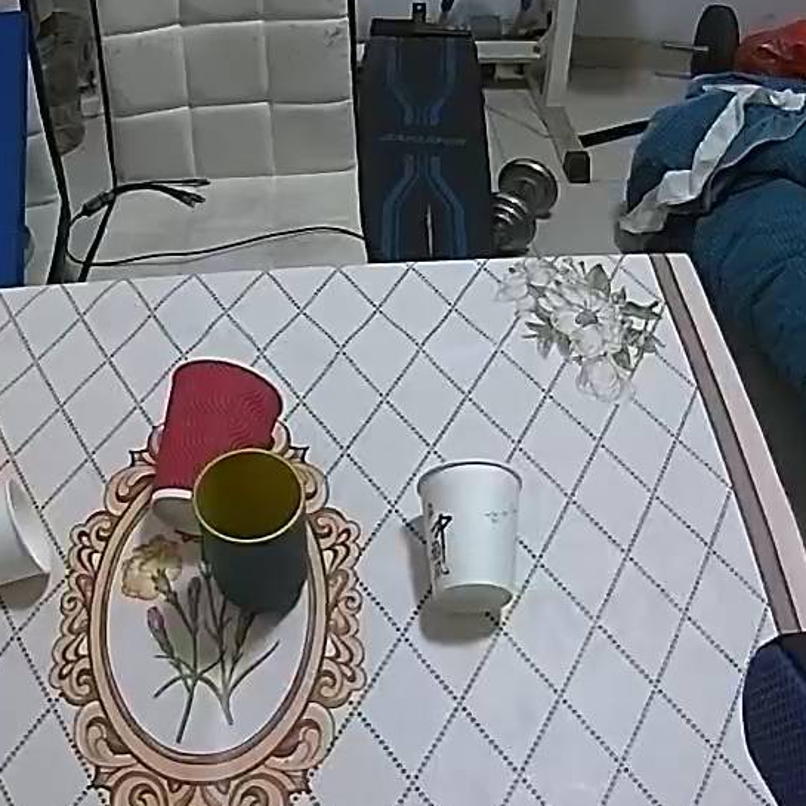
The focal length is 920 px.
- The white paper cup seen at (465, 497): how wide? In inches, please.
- 2.5 in or so.
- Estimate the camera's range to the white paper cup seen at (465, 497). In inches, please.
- Estimated at 24.2 in.
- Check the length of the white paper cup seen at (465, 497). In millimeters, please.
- 102 mm or so.
